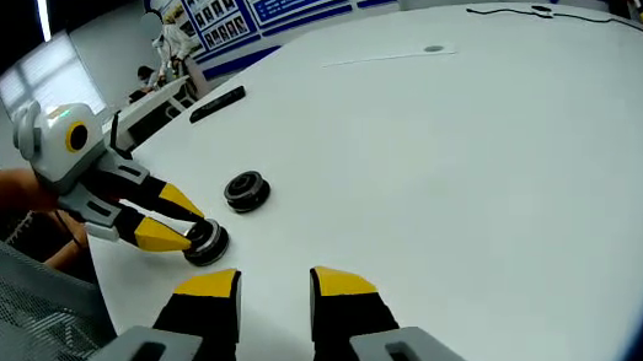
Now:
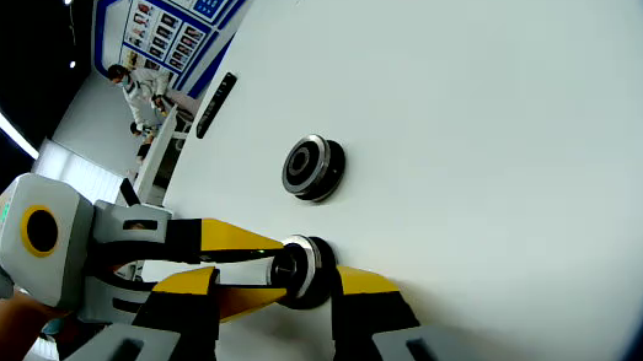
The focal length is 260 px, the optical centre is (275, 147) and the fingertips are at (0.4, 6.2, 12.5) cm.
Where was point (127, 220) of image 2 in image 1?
[123, 165]
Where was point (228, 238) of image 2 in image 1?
[175, 197]
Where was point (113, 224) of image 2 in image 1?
[113, 163]
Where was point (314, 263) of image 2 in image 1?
[213, 239]
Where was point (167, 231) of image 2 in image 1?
[144, 180]
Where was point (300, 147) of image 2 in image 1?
[246, 175]
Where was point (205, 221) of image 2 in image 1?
[168, 184]
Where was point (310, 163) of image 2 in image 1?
[245, 187]
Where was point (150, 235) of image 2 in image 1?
[133, 177]
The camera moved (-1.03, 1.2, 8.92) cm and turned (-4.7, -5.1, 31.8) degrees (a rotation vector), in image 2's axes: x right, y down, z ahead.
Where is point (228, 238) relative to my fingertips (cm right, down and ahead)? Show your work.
In image 1: (175, 197)
Lens distortion: too large to triangulate
Depth by eye: about 13.7 cm
Right of the camera: about -2.6 cm
Down from the camera: about 5.1 cm
From the fingertips = (right, down, depth) - fingertips = (-2.6, 5.1, 13.7) - (0.4, 6.2, 12.5) = (-3.0, -1.1, 1.2) cm
Would the fingertips close on that exact spot? maybe
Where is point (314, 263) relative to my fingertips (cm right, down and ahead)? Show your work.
In image 1: (213, 239)
Lens distortion: small
Without the rotation = (213, 239) rotated by (4.7, 5.1, -31.8) degrees = (287, 228)
Shift in y = 228 - 263 = -35 px
Pixels from centre = 228 - 147 = 81 px
Depth = (focal length * move down - pixels from centre * move ahead) / shift = (260 * 1.2 - 81 * 8.92) / (-35) = (312 - 722.52) / (-35) = -410.52 / (-35) = 11.7 cm
Right of the camera: about 1.9 cm
Down from the camera: about 5.6 cm
From the fingertips = (right, down, depth) - fingertips = (1.9, 5.6, 11.7) - (0.4, 6.2, 12.5) = (1.5, -0.6, -0.8) cm
Would the fingertips close on that exact spot? yes
